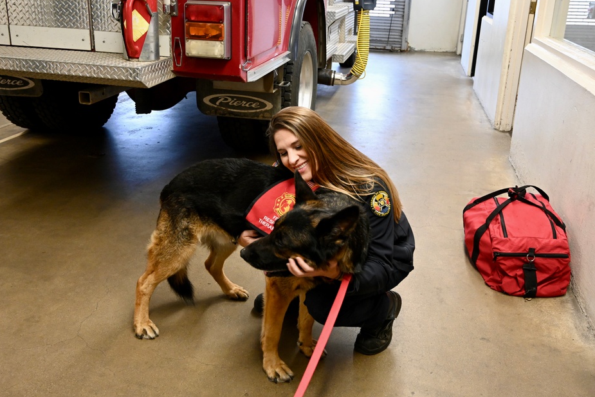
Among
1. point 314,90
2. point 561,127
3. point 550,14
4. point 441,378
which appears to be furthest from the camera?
point 314,90

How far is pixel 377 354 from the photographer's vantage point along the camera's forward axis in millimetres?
2601

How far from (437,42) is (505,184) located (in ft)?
30.1

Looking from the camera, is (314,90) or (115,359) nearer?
(115,359)

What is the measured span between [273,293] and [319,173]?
1.85 feet

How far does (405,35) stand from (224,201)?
11580mm

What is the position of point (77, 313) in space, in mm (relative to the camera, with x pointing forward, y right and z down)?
(2830, -1164, 606)

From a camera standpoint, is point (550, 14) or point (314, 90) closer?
point (550, 14)

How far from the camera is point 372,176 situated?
231cm

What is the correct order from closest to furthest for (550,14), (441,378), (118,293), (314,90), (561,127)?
(441,378) → (118,293) → (561,127) → (550,14) → (314,90)

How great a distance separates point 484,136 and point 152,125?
12.7 feet

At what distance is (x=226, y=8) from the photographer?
10.7 ft

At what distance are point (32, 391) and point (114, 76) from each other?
1794 millimetres

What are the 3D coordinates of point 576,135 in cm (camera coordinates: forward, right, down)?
(336, 178, -40)

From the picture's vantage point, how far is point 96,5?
11.4 feet

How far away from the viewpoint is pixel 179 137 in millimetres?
5675

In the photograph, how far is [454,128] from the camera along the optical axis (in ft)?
21.4

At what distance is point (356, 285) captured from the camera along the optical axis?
209 centimetres

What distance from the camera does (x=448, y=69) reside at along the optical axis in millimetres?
10562

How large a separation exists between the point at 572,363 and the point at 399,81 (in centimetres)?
726

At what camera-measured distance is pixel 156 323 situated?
9.13ft

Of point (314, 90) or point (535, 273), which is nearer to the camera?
point (535, 273)

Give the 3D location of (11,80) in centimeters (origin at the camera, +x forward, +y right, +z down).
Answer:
(391, -209, -86)
